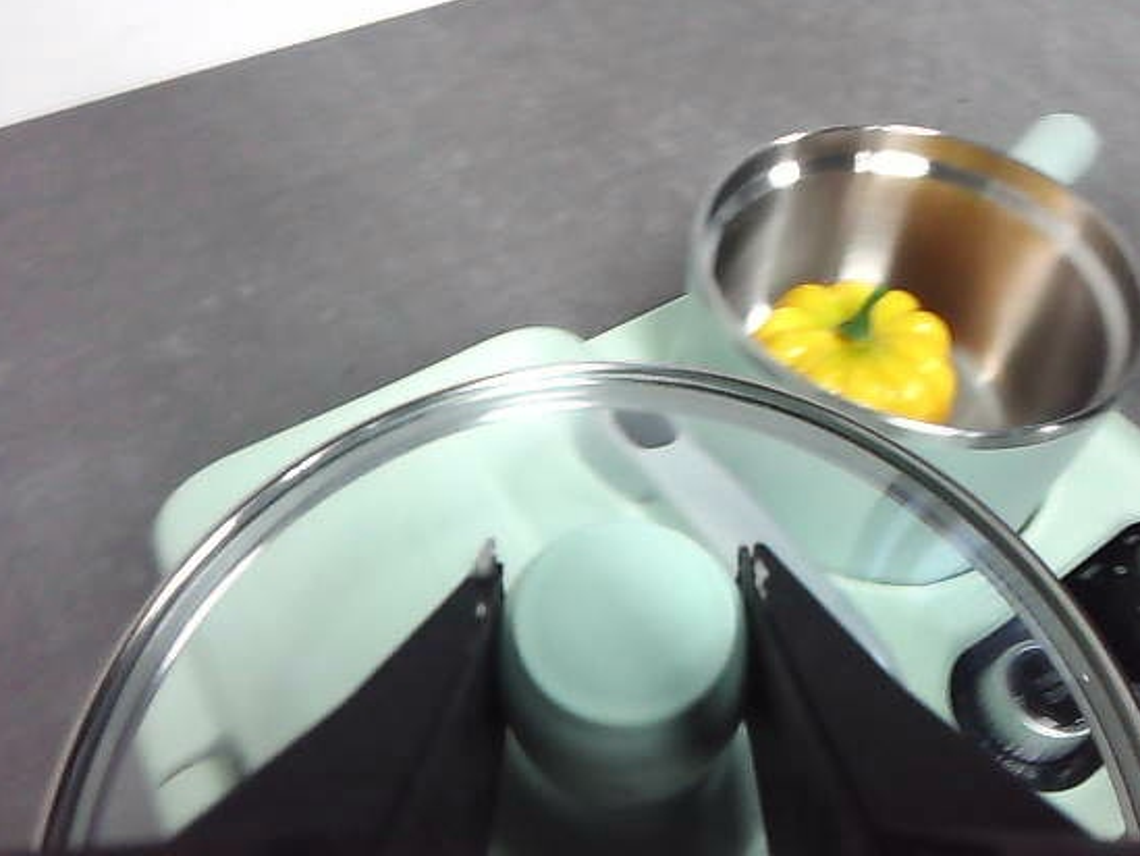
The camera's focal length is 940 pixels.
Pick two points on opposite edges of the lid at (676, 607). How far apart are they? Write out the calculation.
Actual size ≈ 15.2 cm
Edges: (146, 607), (1074, 607)
Size in pixels = 1074 - 146 = 928 px
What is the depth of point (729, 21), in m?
0.704
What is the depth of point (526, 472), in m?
0.194
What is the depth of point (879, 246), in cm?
39.9
